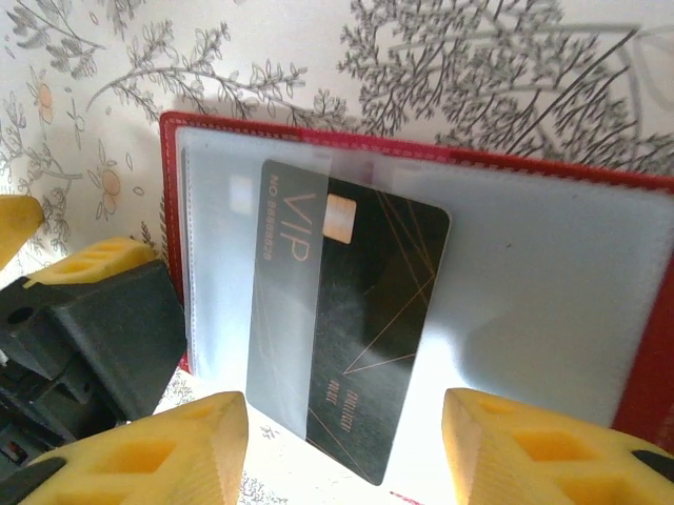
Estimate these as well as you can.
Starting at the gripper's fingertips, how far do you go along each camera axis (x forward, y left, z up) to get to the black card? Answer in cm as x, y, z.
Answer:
(1.7, -0.7, 1.9)
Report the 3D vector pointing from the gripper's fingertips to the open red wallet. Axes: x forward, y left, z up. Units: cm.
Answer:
(0.0, -2.9, 5.7)
